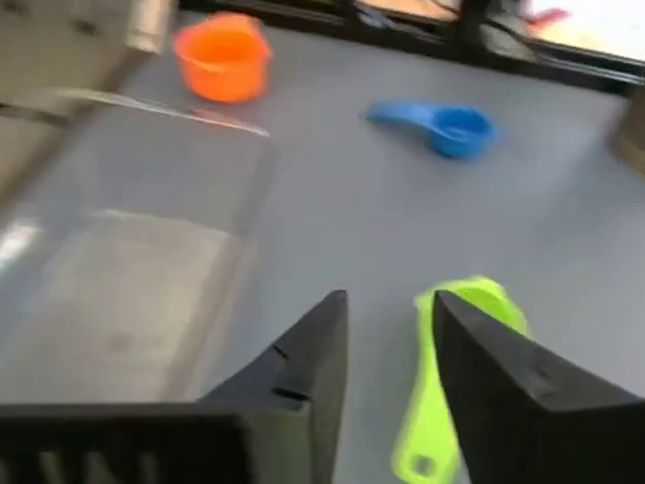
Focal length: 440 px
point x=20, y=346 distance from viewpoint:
11.1 in
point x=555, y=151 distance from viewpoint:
17.5 in
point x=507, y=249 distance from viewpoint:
14.0 in
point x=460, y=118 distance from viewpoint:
16.6 in
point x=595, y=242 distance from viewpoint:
14.5 in
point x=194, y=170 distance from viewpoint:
15.2 in
